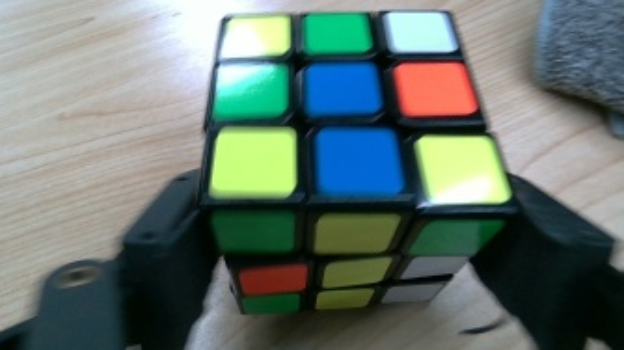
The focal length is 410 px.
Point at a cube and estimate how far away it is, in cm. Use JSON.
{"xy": [354, 151], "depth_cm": 7.0}
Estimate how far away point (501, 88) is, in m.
0.162
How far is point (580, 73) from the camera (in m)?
0.150
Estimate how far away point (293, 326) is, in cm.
11.4
